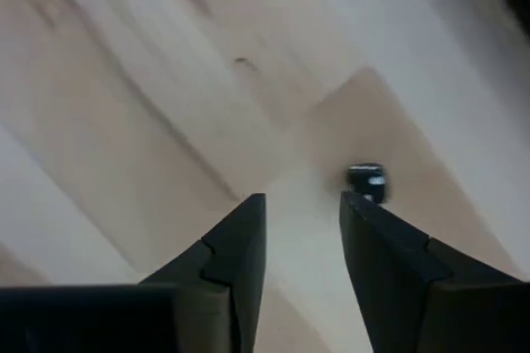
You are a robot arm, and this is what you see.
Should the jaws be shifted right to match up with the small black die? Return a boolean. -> true
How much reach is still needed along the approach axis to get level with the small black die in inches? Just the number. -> 1.3
